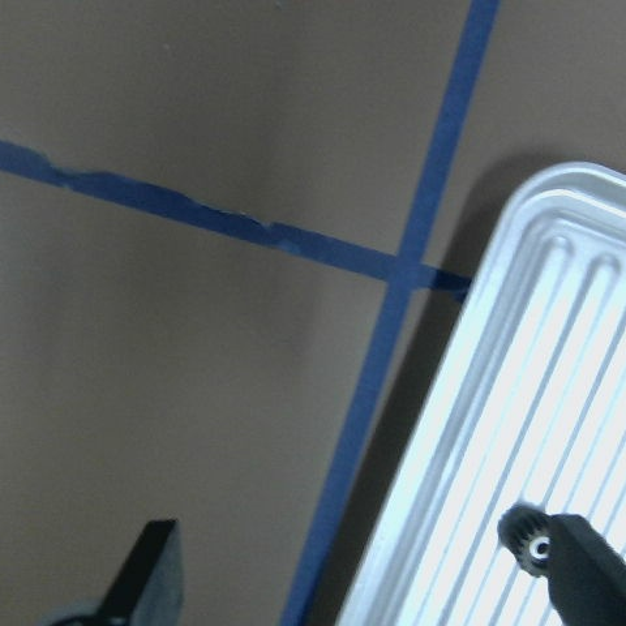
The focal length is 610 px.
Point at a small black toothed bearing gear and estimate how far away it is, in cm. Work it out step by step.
Pixel: (523, 527)
Edges: (523, 505), (523, 569)
Size in pixels = 569 - 505 = 64 px
True size ~ 2.3 cm
Distance = focal length * true size / size in pixels = 610 * 2.3 / 64 = 21.9 cm
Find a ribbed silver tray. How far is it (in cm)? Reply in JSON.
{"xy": [578, 398], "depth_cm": 23.2}
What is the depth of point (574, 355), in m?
0.229
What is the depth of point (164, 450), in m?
0.225
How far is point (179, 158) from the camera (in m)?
0.211
